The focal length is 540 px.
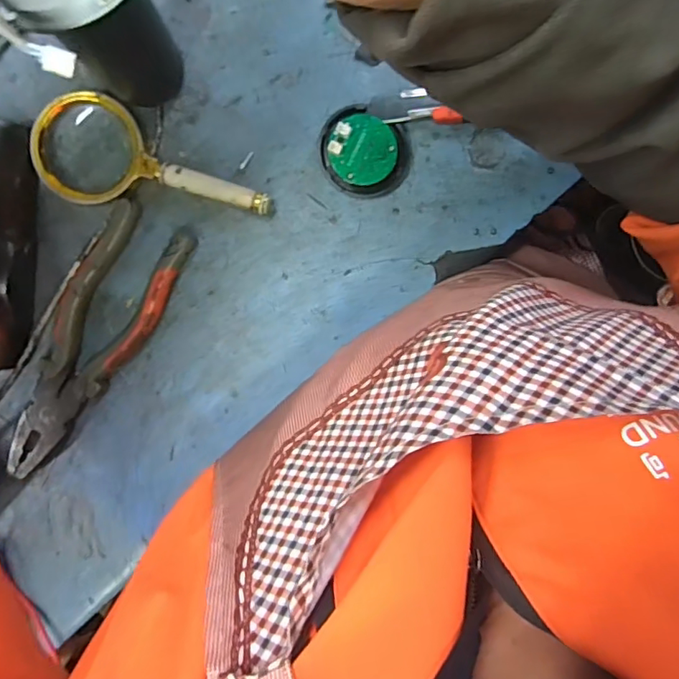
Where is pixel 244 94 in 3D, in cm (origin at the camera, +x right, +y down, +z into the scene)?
(-6.1, -16.2, 36.1)

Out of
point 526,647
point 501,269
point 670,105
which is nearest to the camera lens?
point 526,647

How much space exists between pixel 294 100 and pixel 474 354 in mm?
252

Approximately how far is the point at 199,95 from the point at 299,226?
0.11 meters

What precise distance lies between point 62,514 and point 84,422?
0.07 meters

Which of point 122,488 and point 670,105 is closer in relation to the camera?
point 670,105

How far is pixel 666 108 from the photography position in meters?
0.20

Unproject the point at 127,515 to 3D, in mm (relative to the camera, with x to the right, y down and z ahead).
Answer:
(-149, 125, 400)

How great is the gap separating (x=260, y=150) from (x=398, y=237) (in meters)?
0.11

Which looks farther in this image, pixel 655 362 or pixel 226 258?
pixel 226 258

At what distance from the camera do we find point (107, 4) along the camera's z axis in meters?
0.19

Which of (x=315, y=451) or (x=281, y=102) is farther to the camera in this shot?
(x=281, y=102)

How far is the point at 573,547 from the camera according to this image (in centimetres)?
15.9

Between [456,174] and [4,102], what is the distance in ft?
0.98

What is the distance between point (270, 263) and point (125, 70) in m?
0.14

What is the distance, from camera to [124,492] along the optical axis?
39.9cm

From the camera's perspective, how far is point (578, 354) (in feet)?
0.61

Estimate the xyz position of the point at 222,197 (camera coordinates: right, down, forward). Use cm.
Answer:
(-7.4, -9.2, 35.4)

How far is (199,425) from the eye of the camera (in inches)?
15.40

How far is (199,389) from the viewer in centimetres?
38.8

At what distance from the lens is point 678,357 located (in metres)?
0.20

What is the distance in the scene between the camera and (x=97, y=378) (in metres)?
0.38

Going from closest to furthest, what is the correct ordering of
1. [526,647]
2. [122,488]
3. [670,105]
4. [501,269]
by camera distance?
1. [526,647]
2. [670,105]
3. [501,269]
4. [122,488]
